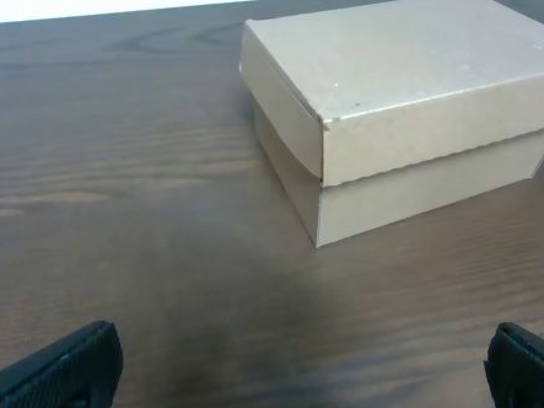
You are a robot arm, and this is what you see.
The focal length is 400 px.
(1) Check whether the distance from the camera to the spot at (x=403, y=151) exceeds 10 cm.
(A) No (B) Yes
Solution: (B) Yes
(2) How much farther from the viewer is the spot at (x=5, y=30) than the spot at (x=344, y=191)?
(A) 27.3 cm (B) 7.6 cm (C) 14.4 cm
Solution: (A) 27.3 cm
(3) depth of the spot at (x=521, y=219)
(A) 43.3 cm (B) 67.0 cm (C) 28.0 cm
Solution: (C) 28.0 cm
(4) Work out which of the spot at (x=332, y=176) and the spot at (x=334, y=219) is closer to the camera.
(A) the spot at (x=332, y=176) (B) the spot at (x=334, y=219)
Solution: (A) the spot at (x=332, y=176)
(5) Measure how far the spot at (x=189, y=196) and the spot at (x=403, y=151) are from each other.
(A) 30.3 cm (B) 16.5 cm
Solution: (B) 16.5 cm
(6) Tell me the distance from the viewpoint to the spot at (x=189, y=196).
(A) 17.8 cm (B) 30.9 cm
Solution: (B) 30.9 cm
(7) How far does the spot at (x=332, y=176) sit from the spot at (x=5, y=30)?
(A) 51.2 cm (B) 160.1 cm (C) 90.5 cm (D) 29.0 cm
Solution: (A) 51.2 cm
